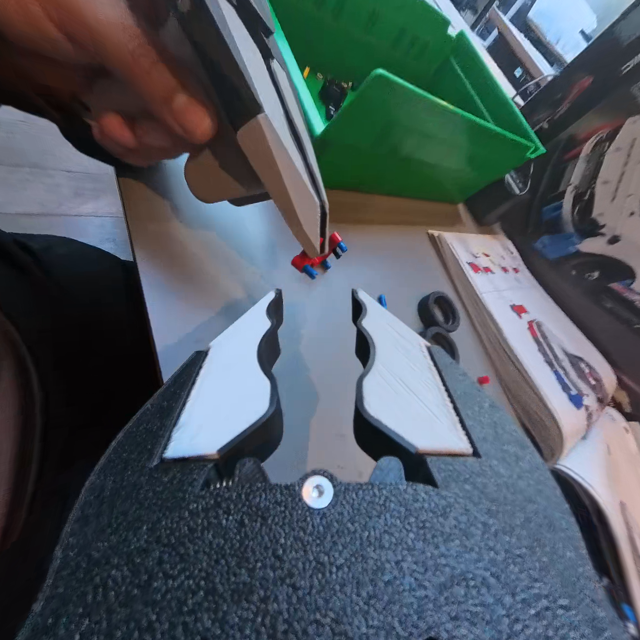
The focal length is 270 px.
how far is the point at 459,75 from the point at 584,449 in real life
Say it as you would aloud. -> forty-eight centimetres
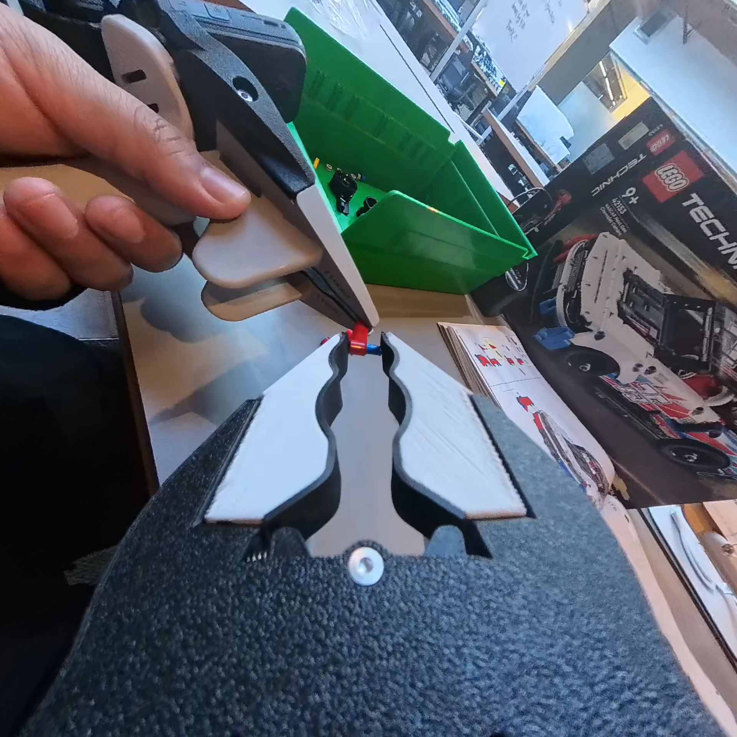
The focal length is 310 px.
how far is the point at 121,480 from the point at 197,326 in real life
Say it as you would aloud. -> seventeen centimetres
